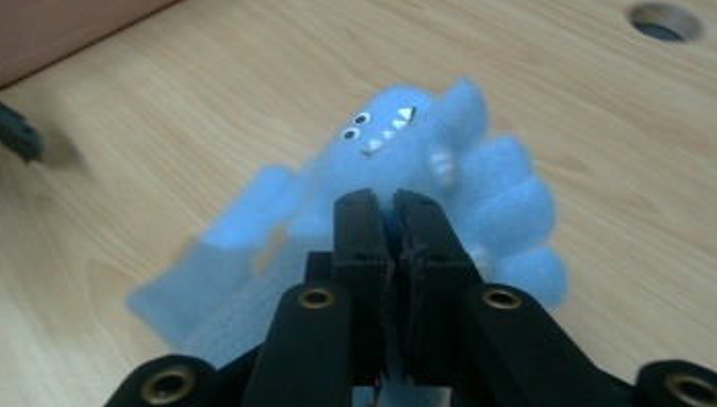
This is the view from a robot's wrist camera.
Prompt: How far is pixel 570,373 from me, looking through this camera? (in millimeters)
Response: 57

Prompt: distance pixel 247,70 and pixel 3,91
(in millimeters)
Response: 163

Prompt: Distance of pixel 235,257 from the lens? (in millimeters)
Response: 206

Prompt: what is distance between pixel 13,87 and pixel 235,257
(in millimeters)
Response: 217

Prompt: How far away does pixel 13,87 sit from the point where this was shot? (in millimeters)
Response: 287

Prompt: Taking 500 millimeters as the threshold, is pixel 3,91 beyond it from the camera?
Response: no

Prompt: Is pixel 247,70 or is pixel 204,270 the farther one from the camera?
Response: pixel 247,70

